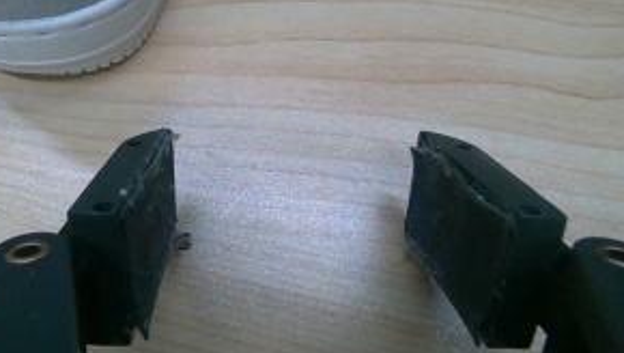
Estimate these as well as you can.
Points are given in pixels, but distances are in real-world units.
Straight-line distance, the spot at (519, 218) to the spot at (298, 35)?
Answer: Approximately 8.8 centimetres.
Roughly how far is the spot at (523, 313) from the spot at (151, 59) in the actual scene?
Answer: About 10.6 centimetres, straight-line.
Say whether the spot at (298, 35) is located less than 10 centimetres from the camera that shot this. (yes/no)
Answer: No
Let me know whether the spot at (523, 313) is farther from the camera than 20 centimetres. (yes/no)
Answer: No
